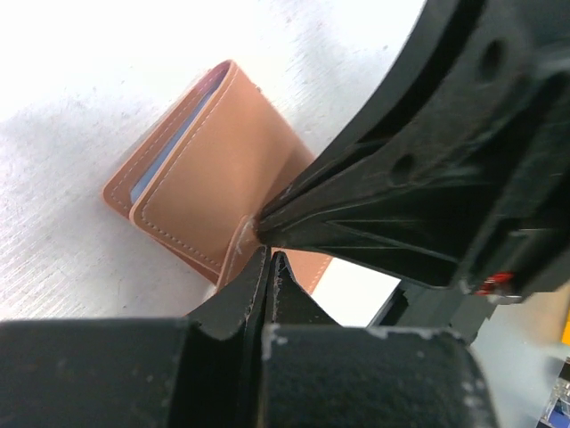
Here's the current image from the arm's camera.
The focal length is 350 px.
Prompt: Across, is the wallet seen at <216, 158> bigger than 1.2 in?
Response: yes

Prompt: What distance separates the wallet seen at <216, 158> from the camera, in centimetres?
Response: The camera is 13.6 cm from the wallet seen at <216, 158>.

